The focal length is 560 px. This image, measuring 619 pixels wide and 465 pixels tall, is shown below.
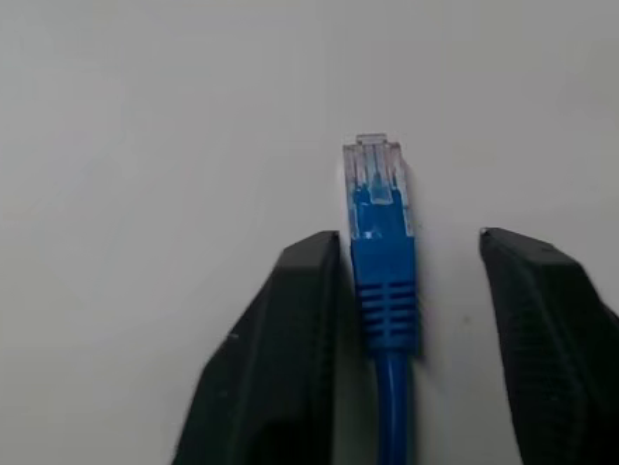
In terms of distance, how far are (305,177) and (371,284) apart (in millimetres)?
30

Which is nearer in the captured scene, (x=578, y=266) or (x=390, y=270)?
(x=578, y=266)

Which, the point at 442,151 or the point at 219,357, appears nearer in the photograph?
the point at 219,357

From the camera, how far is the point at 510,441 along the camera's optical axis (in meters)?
0.09

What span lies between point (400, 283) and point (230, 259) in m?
0.03

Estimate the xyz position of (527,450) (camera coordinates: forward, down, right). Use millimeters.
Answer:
(76, 30, 30)

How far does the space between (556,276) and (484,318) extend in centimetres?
2.9

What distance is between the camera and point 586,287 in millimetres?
70

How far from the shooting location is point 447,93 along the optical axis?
0.385ft

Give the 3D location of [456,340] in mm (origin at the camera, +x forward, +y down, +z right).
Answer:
(98, 19, 26)

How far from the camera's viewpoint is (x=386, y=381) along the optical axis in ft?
0.29

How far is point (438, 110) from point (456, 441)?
0.07 m

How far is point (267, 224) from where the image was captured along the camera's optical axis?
0.356 ft

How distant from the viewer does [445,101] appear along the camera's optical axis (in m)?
0.12

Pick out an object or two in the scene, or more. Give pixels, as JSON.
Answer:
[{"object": "blue ethernet cable", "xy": [382, 281]}]

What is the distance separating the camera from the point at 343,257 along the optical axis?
0.10 m

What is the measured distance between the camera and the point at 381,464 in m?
0.09

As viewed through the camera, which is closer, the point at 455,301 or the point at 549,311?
the point at 549,311
